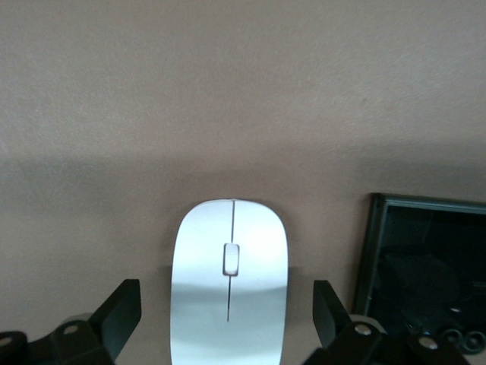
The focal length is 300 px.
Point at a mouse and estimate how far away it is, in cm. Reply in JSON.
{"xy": [228, 289], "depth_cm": 13.6}
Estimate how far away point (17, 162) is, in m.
0.150
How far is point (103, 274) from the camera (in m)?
0.160
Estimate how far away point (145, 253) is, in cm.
15.9
